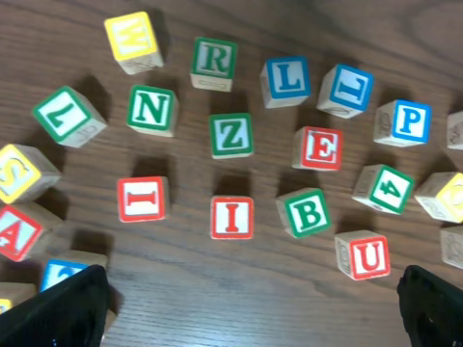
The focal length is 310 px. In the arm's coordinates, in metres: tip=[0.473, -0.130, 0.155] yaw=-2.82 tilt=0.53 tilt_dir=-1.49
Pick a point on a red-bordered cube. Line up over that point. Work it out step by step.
Red-bordered cube: pixel (231, 207)
Going straight down, the gripper lands at: (224, 230)
Offset right in the image ≈ 0.004 m
Offset up in the image ≈ 0.016 m
Image right, in the arm's axes = (cos(yaw), sin(yaw)) = (cos(-2.82), sin(-2.82)) = (-0.949, -0.316)
Image up, in the arm's axes = (-sin(yaw), cos(yaw)) = (0.316, -0.949)
Move = offset right × image right + offset up × image up = 0.004 × (-0.949, -0.316) + 0.016 × (0.316, -0.949) = (0.001, -0.016) m
New position = tip + move = (0.473, -0.130) + (0.001, -0.016) = (0.474, -0.146) m
Length of the move = √(0.001² + (-0.016)²) = 0.016 m
Lined up already (within 0.02 m)? 0.016 < 0.02, so yes
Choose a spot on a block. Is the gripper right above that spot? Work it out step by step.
Block: pixel (18, 173)
Going straight down, the gripper lands at: (224, 230)
Offset right in the image ≈ -0.139 m
Offset up in the image ≈ 0.038 m
Image right, in the arm's axes = (cos(yaw), sin(yaw)) = (cos(-2.82), sin(-2.82)) = (-0.949, -0.316)
Image up, in the arm's axes = (-sin(yaw), cos(yaw)) = (0.316, -0.949)
Move = offset right × image right + offset up × image up = -0.139 × (-0.949, -0.316) + 0.038 × (0.316, -0.949) = (0.144, 0.008) m
New position = tip + move = (0.473, -0.130) + (0.144, 0.008) = (0.617, -0.122) m
Length of the move = √(0.144² + 0.008²) = 0.144 m
Lined up (within 0.02 m)? 0.144 ≥ 0.02, so no
